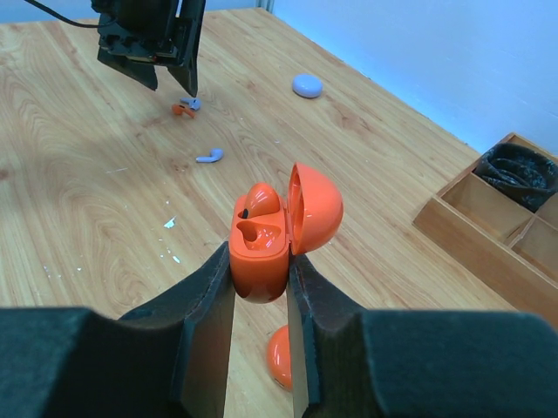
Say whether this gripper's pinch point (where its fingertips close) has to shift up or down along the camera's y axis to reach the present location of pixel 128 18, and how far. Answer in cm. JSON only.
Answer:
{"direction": "up", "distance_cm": 18.9}

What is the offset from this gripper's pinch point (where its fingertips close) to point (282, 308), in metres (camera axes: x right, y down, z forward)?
(0.011, 0.069, 0.145)

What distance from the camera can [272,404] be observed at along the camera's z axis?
243 mm

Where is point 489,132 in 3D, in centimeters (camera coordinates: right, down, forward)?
(35.0, -12.2, 55.2)

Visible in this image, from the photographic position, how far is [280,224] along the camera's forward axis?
0.121 meters

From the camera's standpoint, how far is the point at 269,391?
24.8 cm

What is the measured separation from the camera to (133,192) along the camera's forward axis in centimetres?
34.9

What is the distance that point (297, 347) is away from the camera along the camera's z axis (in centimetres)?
7.9

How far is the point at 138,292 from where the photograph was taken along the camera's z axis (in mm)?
279

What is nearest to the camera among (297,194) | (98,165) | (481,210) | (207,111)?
(297,194)

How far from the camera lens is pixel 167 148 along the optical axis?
15.89 inches

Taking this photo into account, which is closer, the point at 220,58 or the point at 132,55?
the point at 132,55

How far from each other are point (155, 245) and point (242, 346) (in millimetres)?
122

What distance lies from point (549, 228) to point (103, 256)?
0.460 meters

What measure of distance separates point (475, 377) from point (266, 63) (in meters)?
0.640

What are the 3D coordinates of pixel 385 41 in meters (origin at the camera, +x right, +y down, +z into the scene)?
(0.204, -0.309, 0.629)

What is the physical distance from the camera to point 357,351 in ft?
0.124

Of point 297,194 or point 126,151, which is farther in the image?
point 126,151

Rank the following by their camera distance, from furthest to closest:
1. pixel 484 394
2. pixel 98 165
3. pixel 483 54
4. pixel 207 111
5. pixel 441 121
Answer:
pixel 441 121, pixel 483 54, pixel 207 111, pixel 98 165, pixel 484 394

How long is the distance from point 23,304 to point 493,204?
0.481m

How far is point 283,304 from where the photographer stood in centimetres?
29.7

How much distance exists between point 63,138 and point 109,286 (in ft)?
0.669

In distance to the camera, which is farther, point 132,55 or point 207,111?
point 207,111

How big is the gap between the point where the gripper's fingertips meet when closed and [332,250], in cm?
21.2

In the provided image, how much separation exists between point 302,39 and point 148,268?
610mm

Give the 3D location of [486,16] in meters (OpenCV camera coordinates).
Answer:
(0.312, -0.283, 0.497)

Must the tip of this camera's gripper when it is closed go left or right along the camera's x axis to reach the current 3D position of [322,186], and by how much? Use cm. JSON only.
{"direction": "right", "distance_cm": 2.2}
